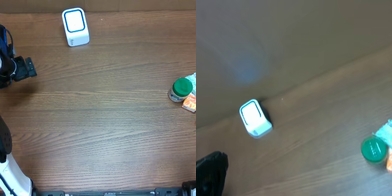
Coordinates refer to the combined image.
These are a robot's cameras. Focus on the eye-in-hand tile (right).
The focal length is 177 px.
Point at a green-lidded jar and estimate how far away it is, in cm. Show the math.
Pixel: (373, 150)
Opposite edges: (367, 160), (380, 138)
Apparent size = √((380 - 367)² + (160 - 138)²) = 26 px
Physical size ≈ 6.8 cm
Depth = focal length · physical size / apparent size = 177 · 6.8 / 26 = 46.3 cm
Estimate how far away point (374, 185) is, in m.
0.50
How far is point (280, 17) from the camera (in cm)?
54.7
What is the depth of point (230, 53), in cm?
60.9
